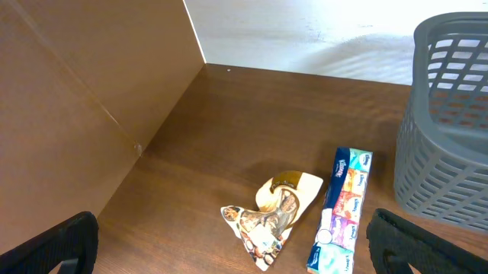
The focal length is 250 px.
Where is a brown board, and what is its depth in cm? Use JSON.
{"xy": [84, 106], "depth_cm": 53.5}
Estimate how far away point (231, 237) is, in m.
0.53
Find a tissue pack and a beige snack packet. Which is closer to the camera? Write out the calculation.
Tissue pack: at (344, 213), depth ≈ 46.4 cm
Beige snack packet: at (275, 209), depth ≈ 51.4 cm
Compare the depths: 46.4 < 51.4
Answer: tissue pack
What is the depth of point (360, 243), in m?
0.48
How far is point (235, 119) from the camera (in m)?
0.73
